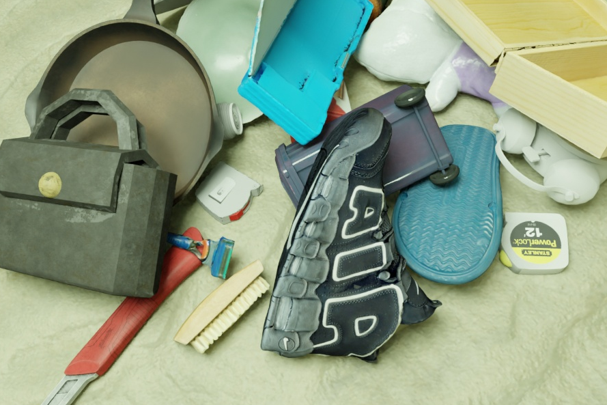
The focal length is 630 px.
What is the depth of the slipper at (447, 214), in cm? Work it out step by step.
Edges: (447, 125), (447, 284)
True size across the view ≈ 16.5 cm
Size in pixels = 284 - 125 = 159 px
Distance from the camera = focal length * true size / size in pixels = 630 * 16.5 / 159 = 65.4 cm
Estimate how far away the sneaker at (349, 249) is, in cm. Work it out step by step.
Edges: (375, 108), (317, 354)
True size across the view ≈ 22.9 cm
Size in pixels = sqrt((375 - 317)^2 + (354 - 108)^2) = 253 px
Distance from the camera = focal length * true size / size in pixels = 630 * 22.9 / 253 = 57.0 cm
